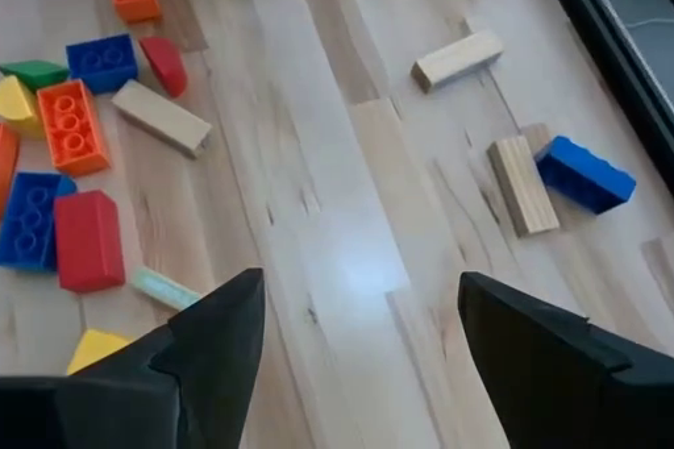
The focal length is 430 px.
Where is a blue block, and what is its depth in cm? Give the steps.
Position in the image: (25, 246)
Opposite edges: (23, 269), (46, 175)
Size in pixels = sqrt((46 - 23)^2 + (269 - 175)^2) = 97 px
Physical size ≈ 6.5 cm
Distance from the camera = focal length * physical size / size in pixels = 430 * 6.5 / 97 = 28.8 cm
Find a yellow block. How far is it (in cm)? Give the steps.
Position in the image: (13, 100)
Opposite edges: (8, 122), (34, 96)
Size in pixels = sqrt((34 - 8)^2 + (122 - 96)^2) = 37 px
Physical size ≈ 2.6 cm
Distance from the camera = focal length * physical size / size in pixels = 430 * 2.6 / 37 = 30.2 cm
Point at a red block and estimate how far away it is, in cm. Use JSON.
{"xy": [90, 258], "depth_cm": 26.5}
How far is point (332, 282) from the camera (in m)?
0.300
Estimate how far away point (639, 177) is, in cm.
33.9
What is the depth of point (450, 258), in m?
0.310
